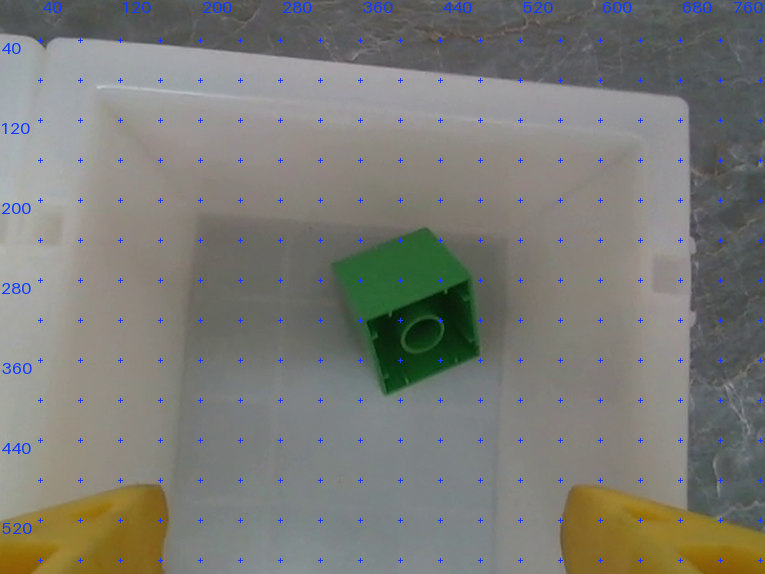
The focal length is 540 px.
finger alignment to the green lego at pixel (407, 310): 0.011 meters to the right, 0.009 meters up
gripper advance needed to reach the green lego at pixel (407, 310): 0.062 meters
